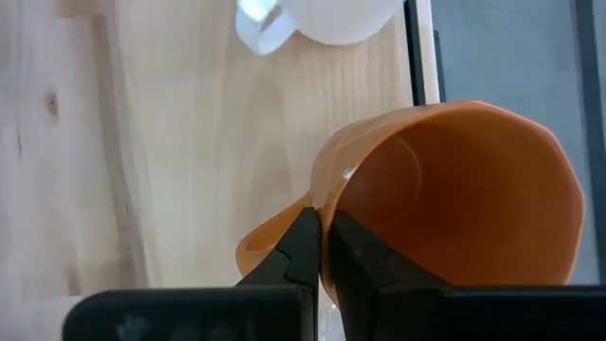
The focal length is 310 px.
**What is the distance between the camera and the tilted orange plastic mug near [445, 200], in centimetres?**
The camera is 15 centimetres from the tilted orange plastic mug near [445, 200].

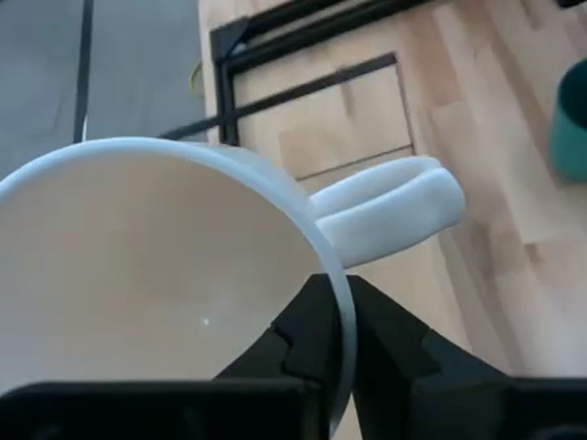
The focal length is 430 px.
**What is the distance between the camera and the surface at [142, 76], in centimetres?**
The camera is 201 centimetres from the surface at [142, 76].

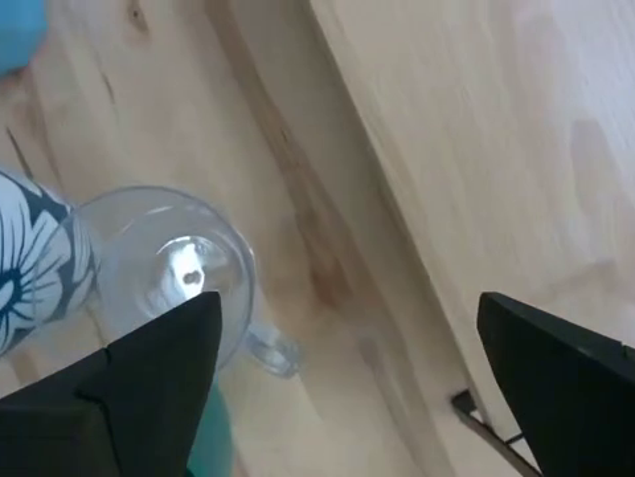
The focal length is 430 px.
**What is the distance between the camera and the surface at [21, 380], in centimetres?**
The camera is 22 centimetres from the surface at [21, 380].

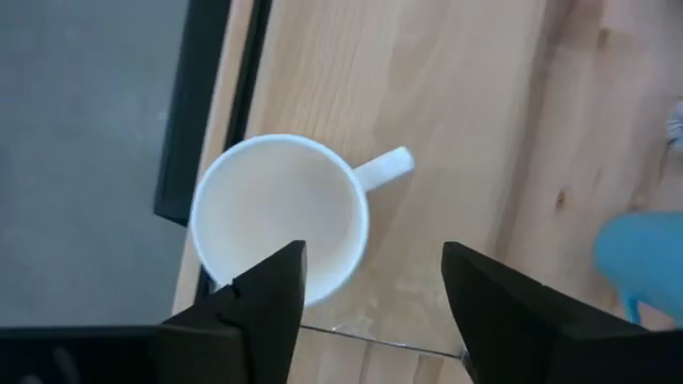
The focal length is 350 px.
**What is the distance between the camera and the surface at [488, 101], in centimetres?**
The camera is 26 centimetres from the surface at [488, 101].

